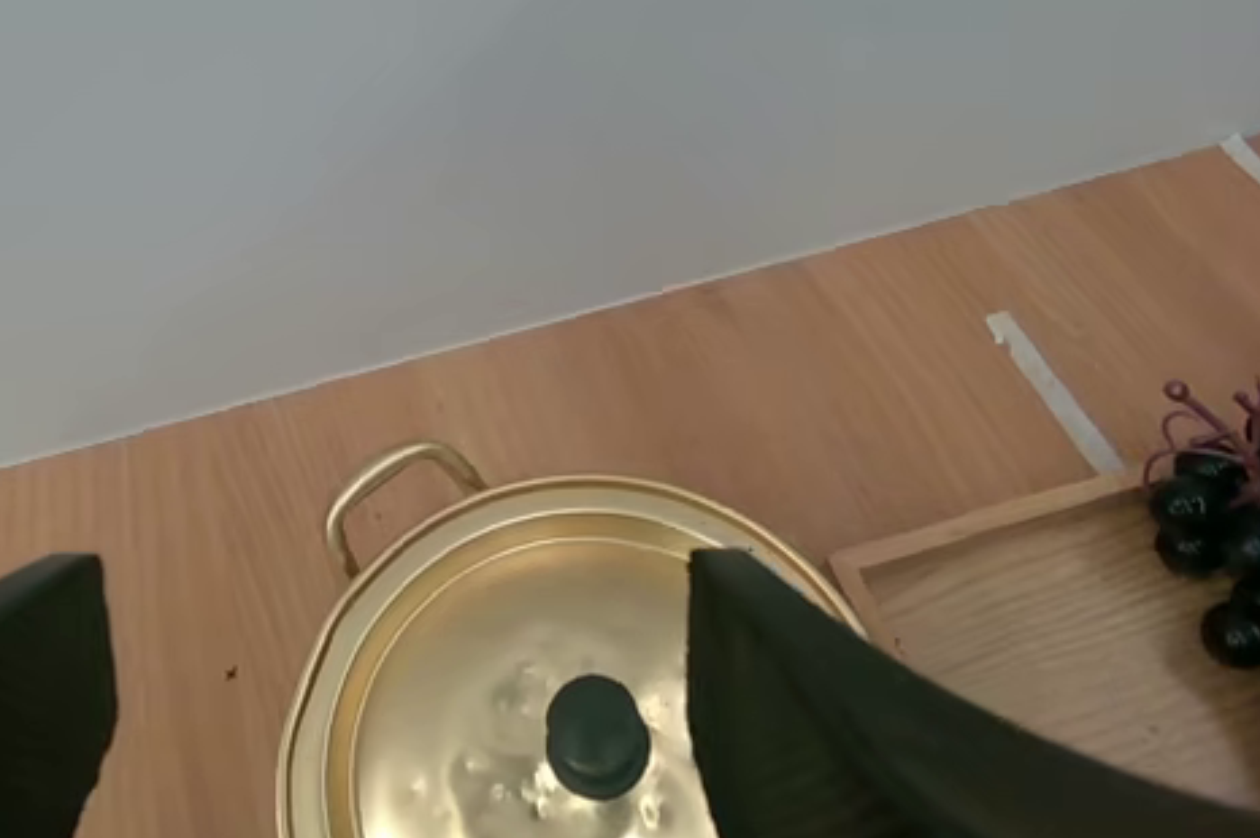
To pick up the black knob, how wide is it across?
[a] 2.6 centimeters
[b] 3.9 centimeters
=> [a]
